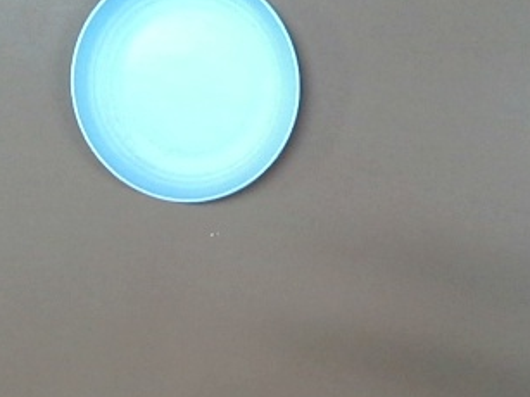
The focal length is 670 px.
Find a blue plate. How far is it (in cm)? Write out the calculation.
Position in the image: (185, 61)
Endpoints: (71, 83), (299, 83)
Size in pixels = 299 − 71 = 228 px
Real size ≈ 20.1 cm
Depth = focal length × real size / size in pixels = 670 × 20.1 / 228 = 59.1 cm
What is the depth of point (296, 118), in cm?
60.6
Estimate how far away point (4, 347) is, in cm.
67.0
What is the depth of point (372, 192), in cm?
62.2
